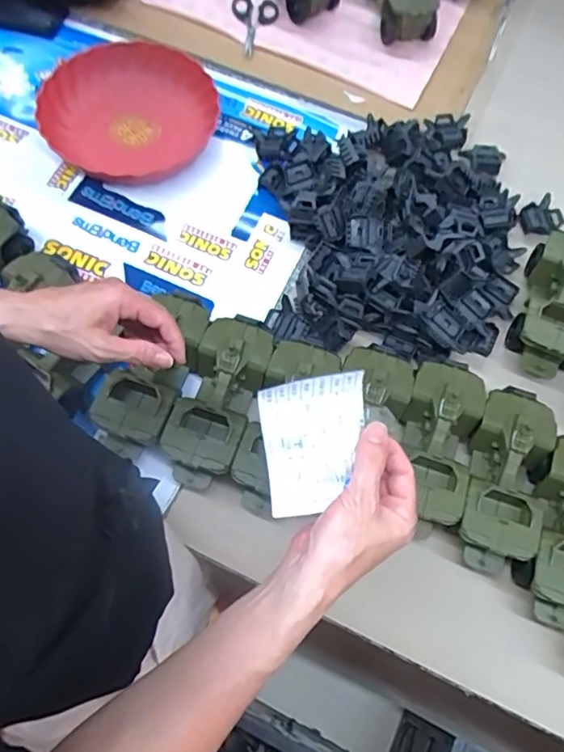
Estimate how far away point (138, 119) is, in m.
0.786
